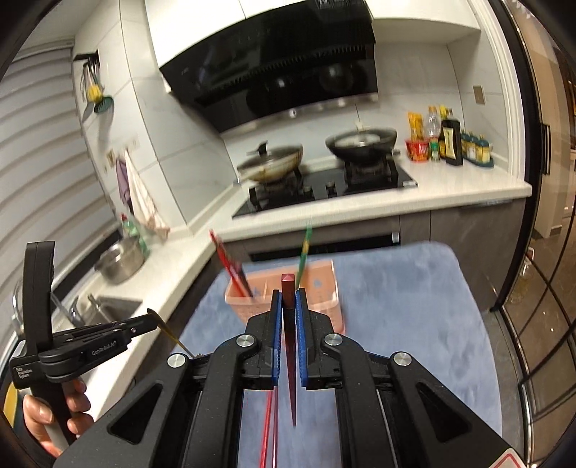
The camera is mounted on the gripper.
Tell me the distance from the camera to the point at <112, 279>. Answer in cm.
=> 70.9 centimeters
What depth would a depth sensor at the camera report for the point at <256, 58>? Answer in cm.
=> 65.4 centimeters
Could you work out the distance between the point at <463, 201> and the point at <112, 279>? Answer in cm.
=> 137.1 centimeters
